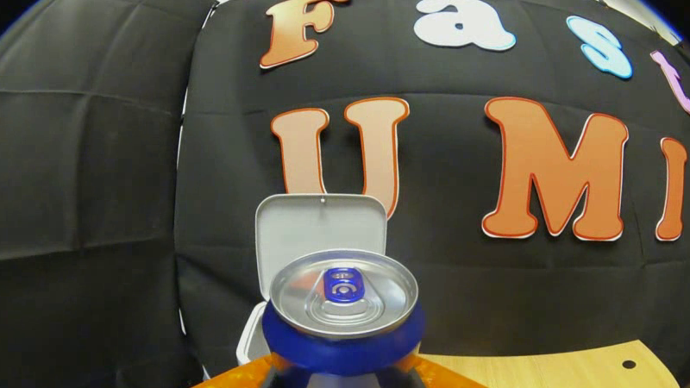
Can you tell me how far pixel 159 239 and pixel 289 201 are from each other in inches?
19.09

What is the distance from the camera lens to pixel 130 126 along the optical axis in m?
0.539

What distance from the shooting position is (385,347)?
80 mm

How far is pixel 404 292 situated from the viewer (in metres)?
0.097

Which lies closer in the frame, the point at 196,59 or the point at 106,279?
the point at 106,279

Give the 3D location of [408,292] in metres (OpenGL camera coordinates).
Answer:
(0.024, -0.042, -0.097)

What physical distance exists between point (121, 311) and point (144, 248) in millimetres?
202

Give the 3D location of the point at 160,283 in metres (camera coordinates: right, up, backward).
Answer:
(-0.509, -0.263, -0.601)

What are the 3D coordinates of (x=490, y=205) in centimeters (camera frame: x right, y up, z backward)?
(30.0, -2.0, -51.5)

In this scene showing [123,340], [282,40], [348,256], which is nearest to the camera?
[348,256]

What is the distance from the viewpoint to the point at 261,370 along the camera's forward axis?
10.3cm

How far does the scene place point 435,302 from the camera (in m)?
0.576

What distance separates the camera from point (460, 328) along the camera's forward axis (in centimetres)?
57.1

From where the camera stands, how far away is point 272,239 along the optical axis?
0.415 meters

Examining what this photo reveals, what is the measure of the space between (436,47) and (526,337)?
0.858 meters

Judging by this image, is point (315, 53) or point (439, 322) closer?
point (439, 322)

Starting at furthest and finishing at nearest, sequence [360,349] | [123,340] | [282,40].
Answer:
[282,40], [123,340], [360,349]

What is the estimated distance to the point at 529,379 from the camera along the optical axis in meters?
0.432

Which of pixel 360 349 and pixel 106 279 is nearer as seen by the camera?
pixel 360 349

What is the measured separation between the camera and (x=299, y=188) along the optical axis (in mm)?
666

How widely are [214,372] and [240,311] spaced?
309 mm

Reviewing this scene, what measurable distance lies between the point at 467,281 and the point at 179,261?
770 millimetres
